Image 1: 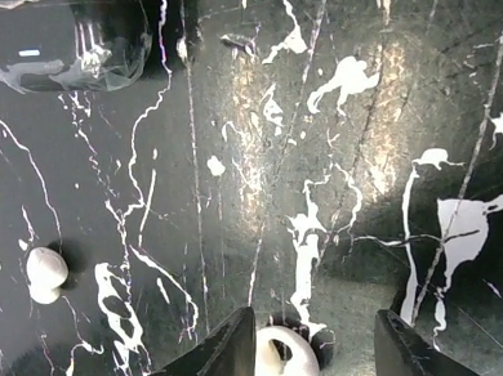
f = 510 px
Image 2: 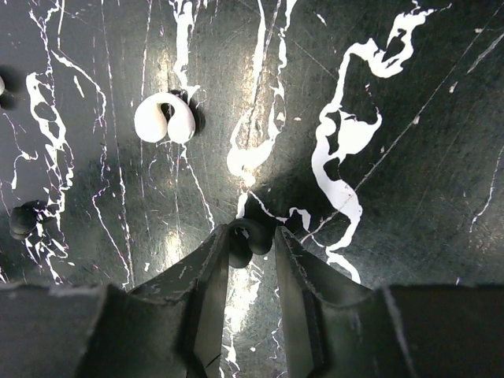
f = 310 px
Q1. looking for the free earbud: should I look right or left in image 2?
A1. left

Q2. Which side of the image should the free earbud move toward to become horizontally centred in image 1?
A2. right

